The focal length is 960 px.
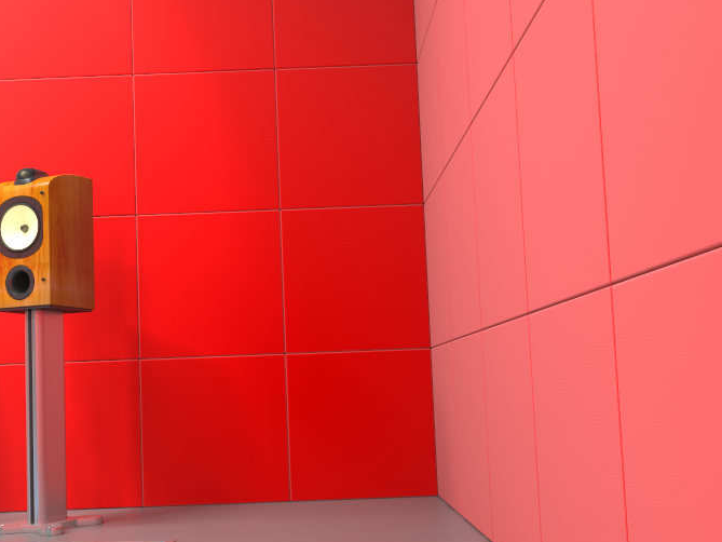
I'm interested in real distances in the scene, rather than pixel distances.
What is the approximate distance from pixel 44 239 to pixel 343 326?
1.07 meters

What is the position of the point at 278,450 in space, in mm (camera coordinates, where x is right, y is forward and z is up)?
(-278, 3216, -610)

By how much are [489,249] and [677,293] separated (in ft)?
3.59

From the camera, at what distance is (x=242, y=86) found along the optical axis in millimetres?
3366

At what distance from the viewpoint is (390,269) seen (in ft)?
10.9

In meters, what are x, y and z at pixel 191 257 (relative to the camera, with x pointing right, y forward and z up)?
(-0.59, 3.28, 0.05)

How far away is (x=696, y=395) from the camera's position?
1.03 m

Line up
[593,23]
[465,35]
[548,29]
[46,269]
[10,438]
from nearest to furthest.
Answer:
[593,23] < [548,29] < [465,35] < [46,269] < [10,438]

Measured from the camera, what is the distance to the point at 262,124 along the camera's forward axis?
3.35 meters

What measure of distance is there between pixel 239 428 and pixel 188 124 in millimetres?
1069

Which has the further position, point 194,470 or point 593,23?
point 194,470

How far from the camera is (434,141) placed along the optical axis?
3020 mm

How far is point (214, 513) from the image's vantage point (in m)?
2.95

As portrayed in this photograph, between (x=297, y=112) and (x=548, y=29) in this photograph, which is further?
(x=297, y=112)

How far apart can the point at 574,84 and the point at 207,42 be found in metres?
2.18

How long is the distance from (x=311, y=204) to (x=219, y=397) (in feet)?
2.42

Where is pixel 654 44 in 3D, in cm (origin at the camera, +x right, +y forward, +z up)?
(33, 112, 26)

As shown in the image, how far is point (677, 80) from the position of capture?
1.06 meters

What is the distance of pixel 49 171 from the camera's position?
3296 millimetres

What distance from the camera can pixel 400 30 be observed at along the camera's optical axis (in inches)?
135

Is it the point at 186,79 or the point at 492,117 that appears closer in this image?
the point at 492,117

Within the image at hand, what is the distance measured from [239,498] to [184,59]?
1534 mm

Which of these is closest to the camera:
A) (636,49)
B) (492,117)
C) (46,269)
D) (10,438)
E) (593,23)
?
(636,49)
